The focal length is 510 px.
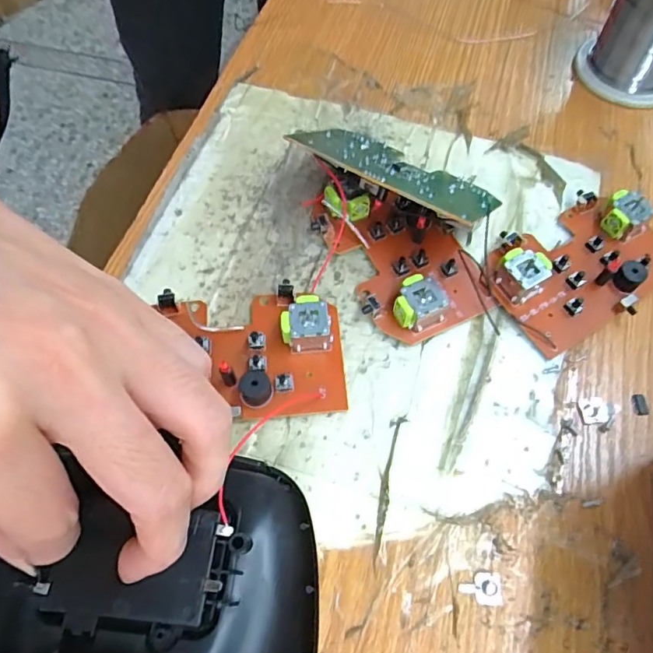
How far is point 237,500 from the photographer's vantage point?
0.590 ft

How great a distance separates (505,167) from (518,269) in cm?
7.7

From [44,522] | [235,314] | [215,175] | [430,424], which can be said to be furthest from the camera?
[215,175]

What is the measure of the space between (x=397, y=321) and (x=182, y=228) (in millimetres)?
112

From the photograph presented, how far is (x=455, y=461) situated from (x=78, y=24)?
1818 millimetres

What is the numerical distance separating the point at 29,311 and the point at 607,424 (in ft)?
0.660

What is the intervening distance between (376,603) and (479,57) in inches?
11.92

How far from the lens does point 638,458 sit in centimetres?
19.1

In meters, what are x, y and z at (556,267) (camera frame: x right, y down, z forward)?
(0.104, -0.027, 0.225)

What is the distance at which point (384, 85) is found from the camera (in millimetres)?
294

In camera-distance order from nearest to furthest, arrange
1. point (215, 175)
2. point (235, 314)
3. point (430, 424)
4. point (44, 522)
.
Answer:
point (44, 522) < point (430, 424) < point (235, 314) < point (215, 175)

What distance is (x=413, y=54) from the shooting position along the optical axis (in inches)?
11.92

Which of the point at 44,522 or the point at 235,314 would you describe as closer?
the point at 44,522

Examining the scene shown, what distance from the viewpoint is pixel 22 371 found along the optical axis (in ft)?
0.375

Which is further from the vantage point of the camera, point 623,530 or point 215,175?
point 215,175

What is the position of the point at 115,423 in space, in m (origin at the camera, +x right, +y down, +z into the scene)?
(-0.051, 0.024, 0.126)

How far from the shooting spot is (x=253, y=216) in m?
0.249

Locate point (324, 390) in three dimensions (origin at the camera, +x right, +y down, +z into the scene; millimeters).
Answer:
(-1, 26, 203)

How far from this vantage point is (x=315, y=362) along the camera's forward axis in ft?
0.687

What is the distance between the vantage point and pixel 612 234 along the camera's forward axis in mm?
233

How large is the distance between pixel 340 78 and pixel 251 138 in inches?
2.78

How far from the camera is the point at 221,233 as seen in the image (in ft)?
0.801

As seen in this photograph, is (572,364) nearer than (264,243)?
Yes
